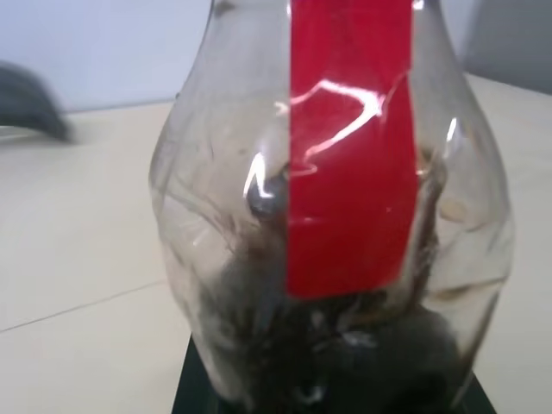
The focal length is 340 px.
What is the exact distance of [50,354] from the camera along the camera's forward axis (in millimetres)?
190

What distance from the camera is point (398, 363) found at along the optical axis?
0.220ft

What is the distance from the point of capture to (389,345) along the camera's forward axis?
0.226 feet

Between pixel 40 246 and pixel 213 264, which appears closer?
pixel 213 264

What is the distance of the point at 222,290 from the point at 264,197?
8.1cm

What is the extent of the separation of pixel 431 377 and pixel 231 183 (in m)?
0.137

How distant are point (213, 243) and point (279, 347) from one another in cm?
10.2

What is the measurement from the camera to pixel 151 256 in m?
0.253

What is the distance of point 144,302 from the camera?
0.722 ft

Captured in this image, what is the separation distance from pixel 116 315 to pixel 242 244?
0.114 m

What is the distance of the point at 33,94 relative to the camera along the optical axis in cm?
37.7

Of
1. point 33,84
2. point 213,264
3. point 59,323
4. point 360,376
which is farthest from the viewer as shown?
point 33,84

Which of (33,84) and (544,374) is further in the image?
(33,84)

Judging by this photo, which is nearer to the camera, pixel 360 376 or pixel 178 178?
pixel 360 376

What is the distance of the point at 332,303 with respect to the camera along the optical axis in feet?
0.237

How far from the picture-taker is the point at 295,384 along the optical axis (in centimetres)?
6.3

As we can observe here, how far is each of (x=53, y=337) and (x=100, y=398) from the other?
54mm

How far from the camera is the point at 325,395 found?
0.202ft

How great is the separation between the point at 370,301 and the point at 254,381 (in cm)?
3.3

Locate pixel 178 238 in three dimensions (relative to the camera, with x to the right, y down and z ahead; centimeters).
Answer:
(-5.0, 1.5, 17.7)

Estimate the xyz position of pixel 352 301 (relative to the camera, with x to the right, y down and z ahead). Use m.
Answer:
(0.017, 0.020, 0.075)

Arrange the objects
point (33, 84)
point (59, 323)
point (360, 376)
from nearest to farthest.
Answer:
point (360, 376) < point (59, 323) < point (33, 84)

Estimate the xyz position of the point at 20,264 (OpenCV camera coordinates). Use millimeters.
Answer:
(-185, 40, 243)
